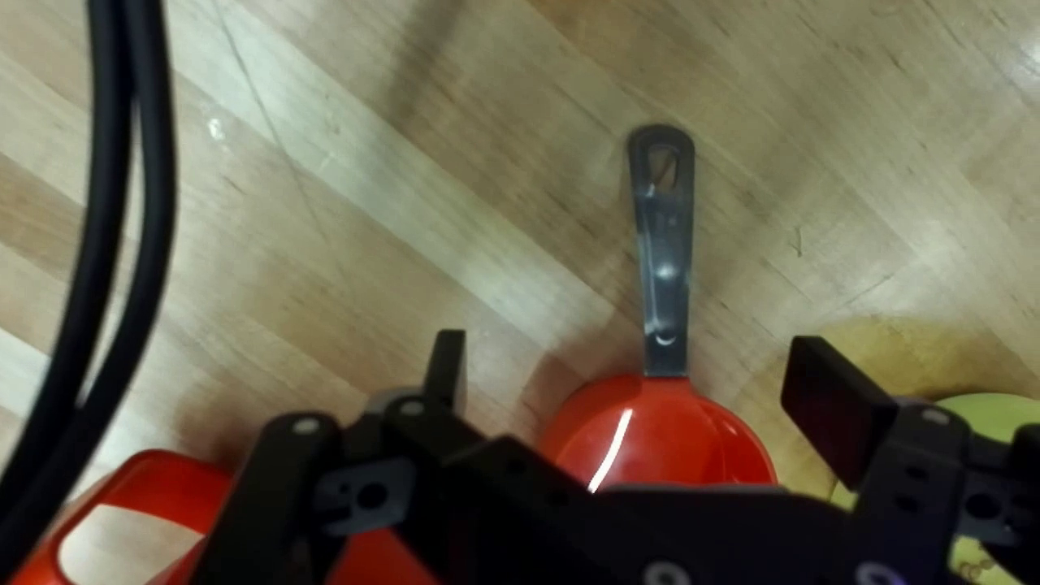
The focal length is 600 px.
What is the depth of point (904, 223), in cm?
19.9
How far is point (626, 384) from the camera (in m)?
0.190
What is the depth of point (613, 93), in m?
0.180
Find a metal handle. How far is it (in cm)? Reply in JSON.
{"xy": [662, 205], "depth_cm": 17.8}
